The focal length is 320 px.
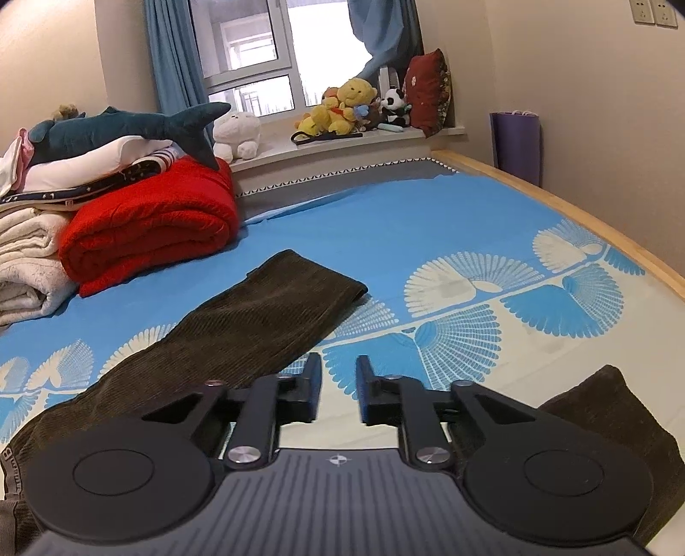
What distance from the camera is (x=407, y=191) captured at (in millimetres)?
926

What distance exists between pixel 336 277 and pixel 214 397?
45.9 centimetres

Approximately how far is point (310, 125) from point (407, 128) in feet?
1.53

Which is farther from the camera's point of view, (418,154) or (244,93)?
(244,93)

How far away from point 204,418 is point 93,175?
993mm

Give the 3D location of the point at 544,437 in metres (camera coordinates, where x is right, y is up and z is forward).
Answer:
(0.046, -0.033, 0.056)

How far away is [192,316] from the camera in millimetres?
511

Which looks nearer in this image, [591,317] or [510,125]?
[591,317]

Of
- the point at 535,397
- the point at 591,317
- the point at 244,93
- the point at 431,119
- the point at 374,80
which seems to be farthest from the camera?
the point at 244,93

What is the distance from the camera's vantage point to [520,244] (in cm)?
57.3

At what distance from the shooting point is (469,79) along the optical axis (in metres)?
1.04

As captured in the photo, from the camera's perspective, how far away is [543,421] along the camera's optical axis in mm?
62

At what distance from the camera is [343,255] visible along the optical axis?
67.2 centimetres

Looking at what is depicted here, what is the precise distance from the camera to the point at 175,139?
803mm

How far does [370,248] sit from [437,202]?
280 mm

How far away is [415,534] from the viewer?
3.7 centimetres

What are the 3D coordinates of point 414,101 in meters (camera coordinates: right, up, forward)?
(0.306, 0.807, 1.177)

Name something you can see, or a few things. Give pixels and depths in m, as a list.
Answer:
- plush shark (129,128): 0.737 m
